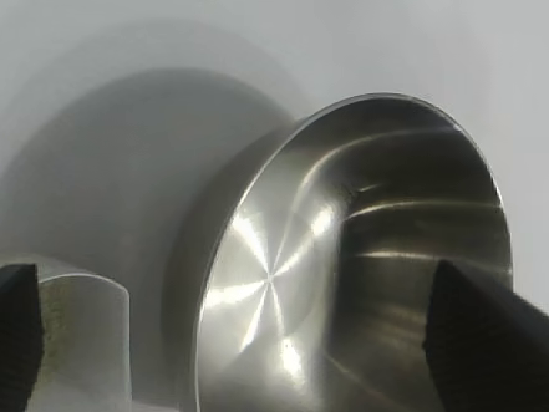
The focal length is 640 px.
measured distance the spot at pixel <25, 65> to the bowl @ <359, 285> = 22.1 cm
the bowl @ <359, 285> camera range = 38.6 cm
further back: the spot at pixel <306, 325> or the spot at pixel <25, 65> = the spot at pixel <306, 325>
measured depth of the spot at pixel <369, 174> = 36.1 cm
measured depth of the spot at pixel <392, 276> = 37.9 cm
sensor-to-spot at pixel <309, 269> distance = 38.2 cm
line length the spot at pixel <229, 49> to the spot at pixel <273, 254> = 12.1 cm
